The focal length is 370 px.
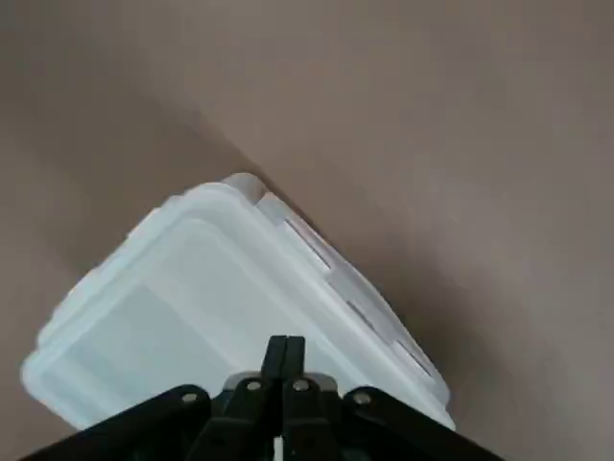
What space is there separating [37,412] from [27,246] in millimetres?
170

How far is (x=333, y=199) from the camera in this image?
29.5 cm

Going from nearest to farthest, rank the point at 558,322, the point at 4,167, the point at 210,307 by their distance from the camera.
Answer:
the point at 210,307, the point at 4,167, the point at 558,322

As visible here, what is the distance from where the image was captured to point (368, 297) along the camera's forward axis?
0.700 ft

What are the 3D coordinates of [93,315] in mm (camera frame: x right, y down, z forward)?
(-104, 38, 178)

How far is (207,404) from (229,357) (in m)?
0.073

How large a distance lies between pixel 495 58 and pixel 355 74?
10.1 cm

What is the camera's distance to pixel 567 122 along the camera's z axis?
279 mm

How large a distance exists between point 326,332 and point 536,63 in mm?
248

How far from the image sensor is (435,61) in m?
0.266

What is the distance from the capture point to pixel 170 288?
16.8cm

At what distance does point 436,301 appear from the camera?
0.323 m

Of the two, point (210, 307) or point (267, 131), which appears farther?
point (267, 131)

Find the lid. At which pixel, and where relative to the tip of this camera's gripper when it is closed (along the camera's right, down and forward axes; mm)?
(182,287), offset (-48, -27, 11)

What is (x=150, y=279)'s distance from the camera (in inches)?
6.57

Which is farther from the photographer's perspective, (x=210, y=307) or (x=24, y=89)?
(x=24, y=89)

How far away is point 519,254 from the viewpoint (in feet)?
1.020

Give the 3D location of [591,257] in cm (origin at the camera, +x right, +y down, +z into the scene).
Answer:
(24.0, 1.9, 31.3)
